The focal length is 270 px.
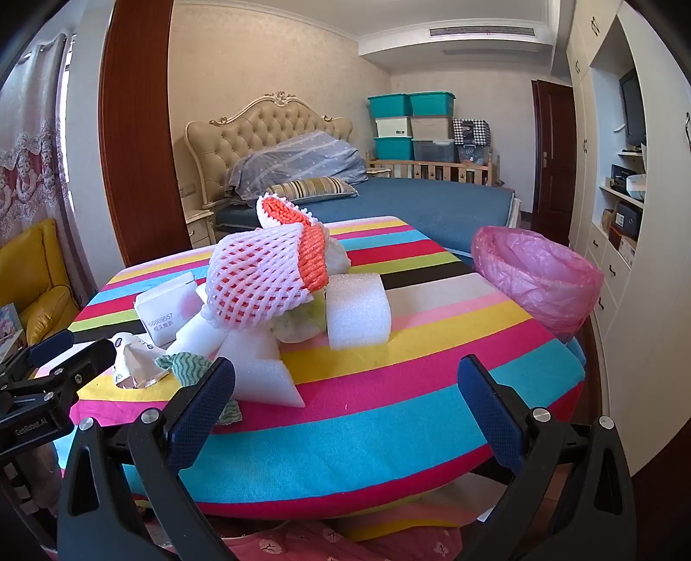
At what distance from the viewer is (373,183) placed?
2188 millimetres

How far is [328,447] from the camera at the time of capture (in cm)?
17.3

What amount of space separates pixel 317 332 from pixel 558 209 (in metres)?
4.069

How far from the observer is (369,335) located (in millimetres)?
262

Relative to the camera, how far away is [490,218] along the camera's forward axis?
110.6 centimetres

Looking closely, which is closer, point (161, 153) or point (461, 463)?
point (461, 463)

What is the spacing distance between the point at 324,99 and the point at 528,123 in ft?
9.457

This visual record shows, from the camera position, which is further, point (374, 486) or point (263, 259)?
point (263, 259)

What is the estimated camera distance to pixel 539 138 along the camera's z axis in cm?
254.3

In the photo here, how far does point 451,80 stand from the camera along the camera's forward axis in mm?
2990

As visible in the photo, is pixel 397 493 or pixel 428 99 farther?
pixel 428 99

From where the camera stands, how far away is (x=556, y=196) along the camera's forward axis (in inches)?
106.70

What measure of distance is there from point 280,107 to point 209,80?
0.790 metres

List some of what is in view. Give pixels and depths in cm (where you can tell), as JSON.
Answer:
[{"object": "bed", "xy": [410, 203], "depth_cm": 139.4}, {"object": "yellow armchair", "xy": [39, 276]}, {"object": "pink bag", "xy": [536, 276], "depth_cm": 29.8}]

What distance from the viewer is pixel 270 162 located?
5.835 feet

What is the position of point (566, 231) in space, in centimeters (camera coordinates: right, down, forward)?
(309.2, -77.0, 275.9)

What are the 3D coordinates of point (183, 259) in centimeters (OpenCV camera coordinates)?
(-39.5, -6.3, 55.8)

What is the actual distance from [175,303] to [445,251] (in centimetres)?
44.0
